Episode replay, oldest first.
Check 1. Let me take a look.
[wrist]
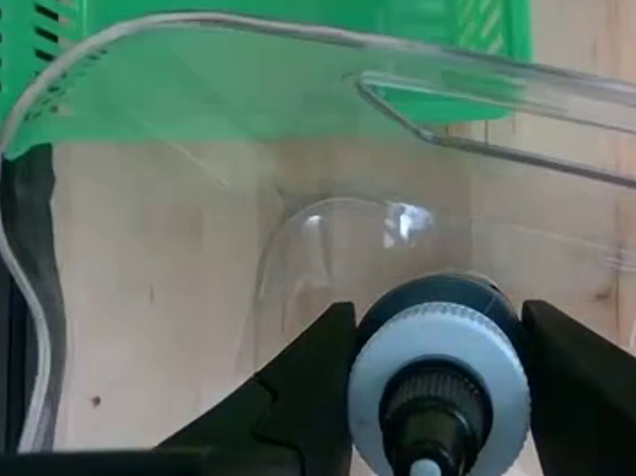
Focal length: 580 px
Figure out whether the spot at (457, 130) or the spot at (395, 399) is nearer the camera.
The spot at (395, 399).

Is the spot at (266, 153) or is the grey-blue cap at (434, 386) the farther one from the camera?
The spot at (266, 153).

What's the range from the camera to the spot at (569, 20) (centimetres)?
17.3 centimeters.

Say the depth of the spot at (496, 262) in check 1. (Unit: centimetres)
17.5 centimeters.

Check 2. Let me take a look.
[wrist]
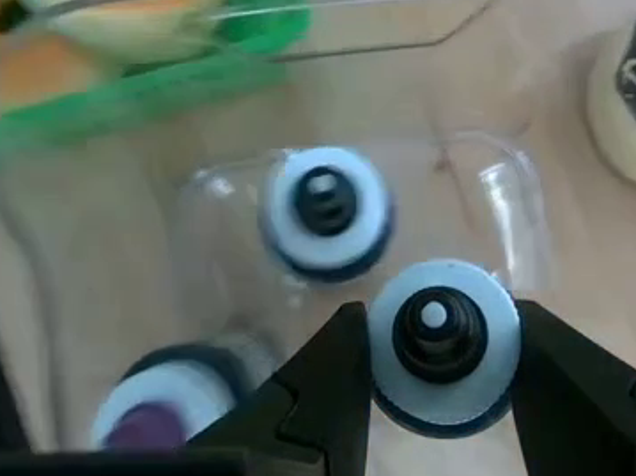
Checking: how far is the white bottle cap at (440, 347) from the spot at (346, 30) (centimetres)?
17.9 centimeters.

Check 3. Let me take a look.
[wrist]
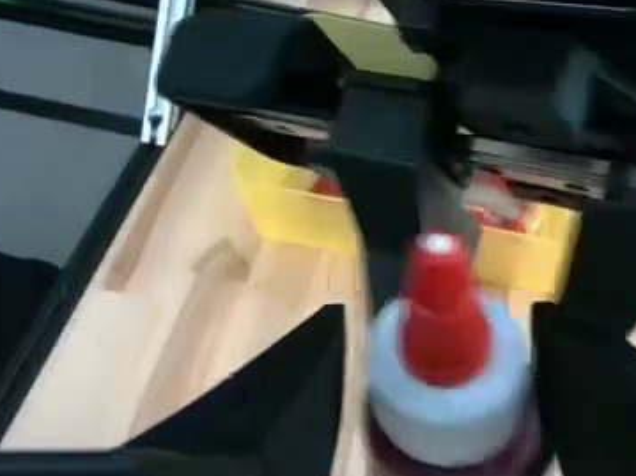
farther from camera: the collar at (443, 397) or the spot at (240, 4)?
The spot at (240, 4).

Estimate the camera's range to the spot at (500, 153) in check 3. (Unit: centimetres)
12.4 centimeters.

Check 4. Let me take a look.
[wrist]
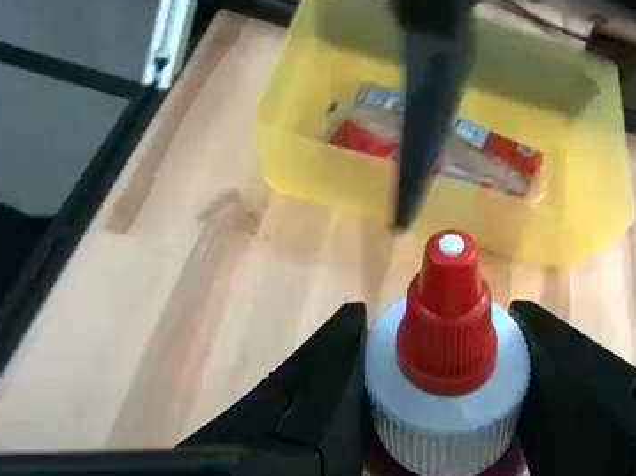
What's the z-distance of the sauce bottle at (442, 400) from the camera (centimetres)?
8.6 centimeters.

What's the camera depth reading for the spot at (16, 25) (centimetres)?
150.8 centimeters.

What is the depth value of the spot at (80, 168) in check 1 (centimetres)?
20.8 centimeters.

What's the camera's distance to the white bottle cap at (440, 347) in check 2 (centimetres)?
9.3 centimeters.

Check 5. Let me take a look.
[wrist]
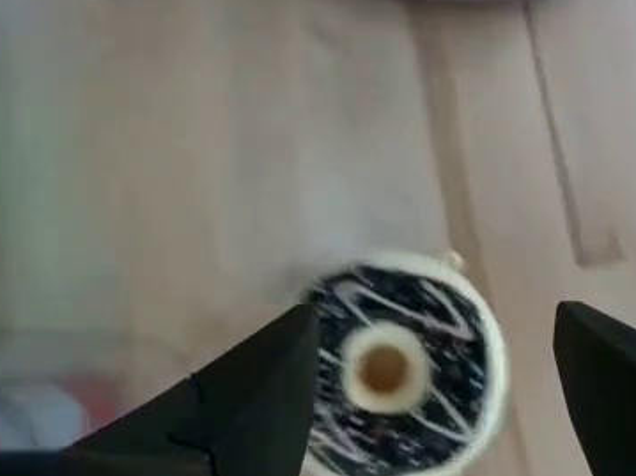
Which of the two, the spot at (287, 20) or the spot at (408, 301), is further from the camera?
The spot at (287, 20).

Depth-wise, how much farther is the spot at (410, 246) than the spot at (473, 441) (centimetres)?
3.6 centimeters.

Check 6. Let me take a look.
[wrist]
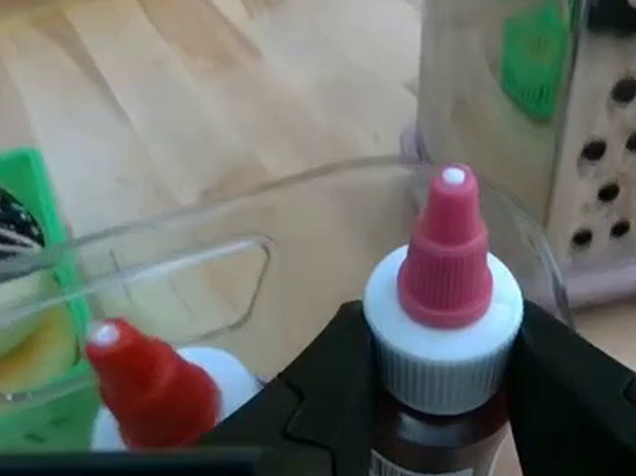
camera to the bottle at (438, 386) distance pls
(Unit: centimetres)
8.7 centimeters.

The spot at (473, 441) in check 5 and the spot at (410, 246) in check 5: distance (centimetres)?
7.3 centimeters.

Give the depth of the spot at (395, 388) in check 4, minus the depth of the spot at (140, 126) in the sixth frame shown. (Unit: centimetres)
-23.8 centimeters.

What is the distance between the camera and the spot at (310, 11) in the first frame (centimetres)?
19.0 centimeters.

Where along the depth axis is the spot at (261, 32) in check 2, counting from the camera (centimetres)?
18.2 centimeters.

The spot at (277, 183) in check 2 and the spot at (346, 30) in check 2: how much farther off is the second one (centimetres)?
10.5 centimeters.

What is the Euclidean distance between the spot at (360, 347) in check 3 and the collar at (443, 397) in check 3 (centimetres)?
28.2 centimeters.

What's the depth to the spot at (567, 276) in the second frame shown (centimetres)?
22.4 centimeters.

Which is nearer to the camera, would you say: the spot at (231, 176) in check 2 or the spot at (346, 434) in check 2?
The spot at (346, 434) in check 2.

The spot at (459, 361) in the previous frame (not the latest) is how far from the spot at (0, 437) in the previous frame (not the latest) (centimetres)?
13.8 centimeters.

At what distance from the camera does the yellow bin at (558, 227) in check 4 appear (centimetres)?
36.0 centimeters.

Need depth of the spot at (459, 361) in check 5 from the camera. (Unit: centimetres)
18.0 centimeters.

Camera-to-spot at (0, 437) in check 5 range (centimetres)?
18.0 centimeters.

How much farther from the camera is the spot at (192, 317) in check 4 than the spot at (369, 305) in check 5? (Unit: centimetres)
16.1 centimeters.

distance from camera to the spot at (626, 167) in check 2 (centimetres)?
21.3 centimeters.

